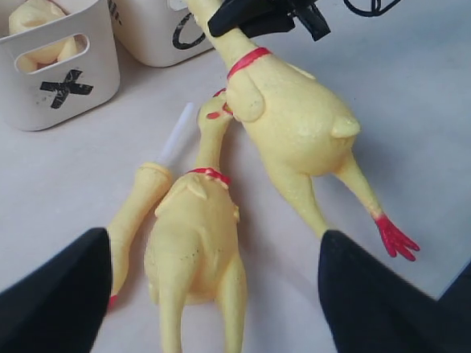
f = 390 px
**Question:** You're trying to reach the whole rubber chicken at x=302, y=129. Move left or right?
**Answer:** Right

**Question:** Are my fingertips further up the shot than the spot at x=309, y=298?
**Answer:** Yes

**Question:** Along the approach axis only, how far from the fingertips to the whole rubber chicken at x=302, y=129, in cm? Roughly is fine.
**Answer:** About 18 centimeters

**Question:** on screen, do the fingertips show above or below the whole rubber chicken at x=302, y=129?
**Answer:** Below

